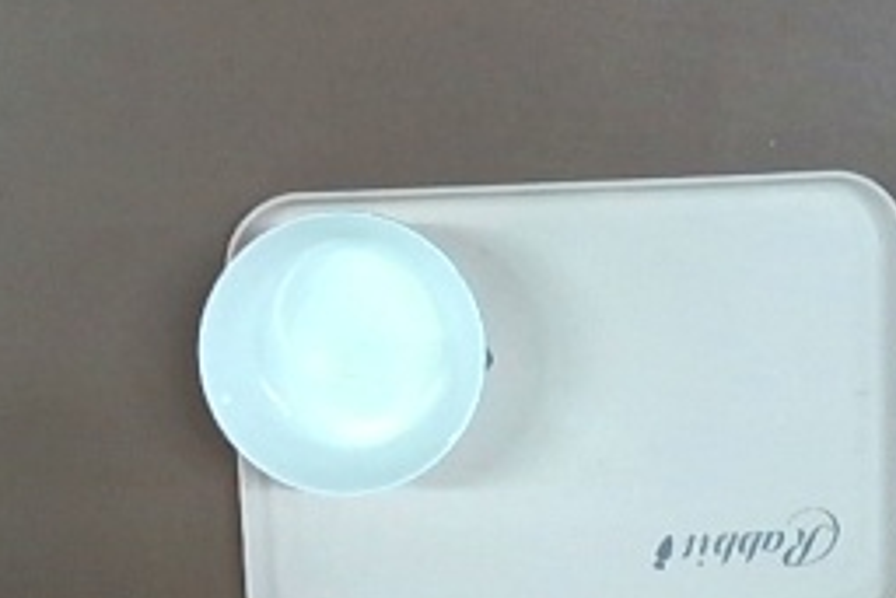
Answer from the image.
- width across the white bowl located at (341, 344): 11.9 cm
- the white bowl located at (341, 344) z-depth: 60.0 cm
